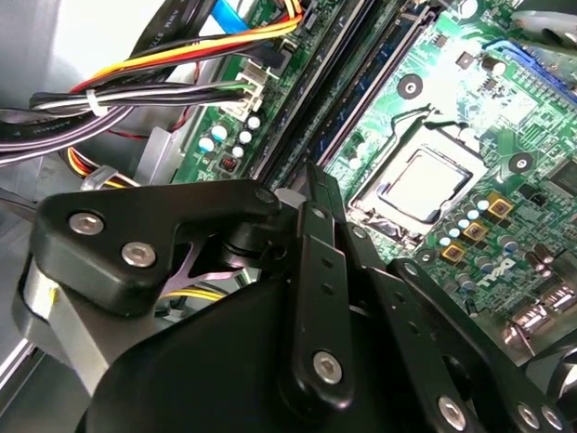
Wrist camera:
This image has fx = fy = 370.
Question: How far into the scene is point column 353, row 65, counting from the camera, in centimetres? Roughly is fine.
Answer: roughly 17 centimetres

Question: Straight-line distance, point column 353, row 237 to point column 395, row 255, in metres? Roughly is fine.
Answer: roughly 0.12 metres

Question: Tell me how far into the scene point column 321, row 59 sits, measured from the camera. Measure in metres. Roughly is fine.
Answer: roughly 0.16 metres

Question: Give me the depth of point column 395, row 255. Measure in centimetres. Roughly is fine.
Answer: roughly 23 centimetres

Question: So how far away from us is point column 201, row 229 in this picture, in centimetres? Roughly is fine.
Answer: roughly 10 centimetres

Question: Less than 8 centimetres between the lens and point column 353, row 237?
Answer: no

